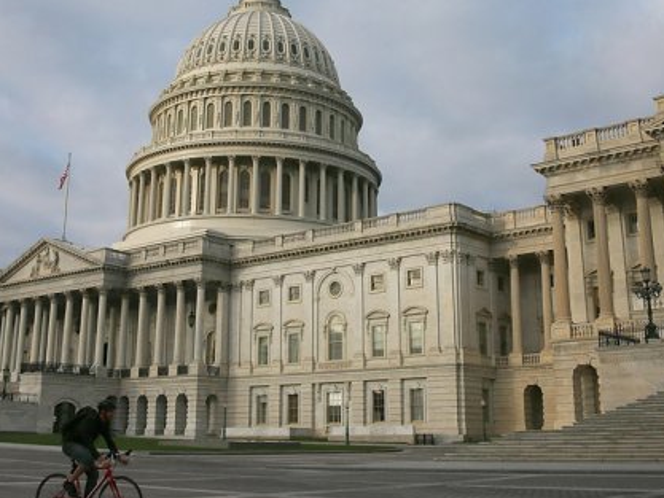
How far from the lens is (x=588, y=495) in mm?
18227

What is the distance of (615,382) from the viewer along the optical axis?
37.5 m

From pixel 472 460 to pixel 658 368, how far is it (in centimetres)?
945

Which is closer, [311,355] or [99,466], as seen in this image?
[99,466]

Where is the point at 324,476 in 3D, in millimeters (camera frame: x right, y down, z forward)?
(-233, 6712, 26214)

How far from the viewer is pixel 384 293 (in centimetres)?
6891

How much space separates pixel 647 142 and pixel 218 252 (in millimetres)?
40273

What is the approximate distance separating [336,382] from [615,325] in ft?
91.3

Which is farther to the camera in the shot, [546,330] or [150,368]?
[150,368]

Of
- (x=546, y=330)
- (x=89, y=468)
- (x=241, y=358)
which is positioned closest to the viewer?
(x=89, y=468)

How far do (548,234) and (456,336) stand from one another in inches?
401

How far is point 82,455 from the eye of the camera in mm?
13105

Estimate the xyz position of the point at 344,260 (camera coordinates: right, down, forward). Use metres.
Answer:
(1.04, 0.90, 71.60)

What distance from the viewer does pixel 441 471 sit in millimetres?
27848

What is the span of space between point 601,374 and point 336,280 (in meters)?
35.7

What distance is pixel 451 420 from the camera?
62031mm

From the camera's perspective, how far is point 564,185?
179 feet

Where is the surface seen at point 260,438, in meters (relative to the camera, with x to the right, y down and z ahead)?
(-5.51, 14.59, 68.39)

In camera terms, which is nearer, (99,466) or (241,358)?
(99,466)

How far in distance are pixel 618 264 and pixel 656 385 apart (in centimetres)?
1845

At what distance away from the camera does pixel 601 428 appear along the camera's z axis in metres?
32.9

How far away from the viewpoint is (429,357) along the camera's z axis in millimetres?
64316

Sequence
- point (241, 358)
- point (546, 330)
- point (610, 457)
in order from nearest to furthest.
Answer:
1. point (610, 457)
2. point (546, 330)
3. point (241, 358)
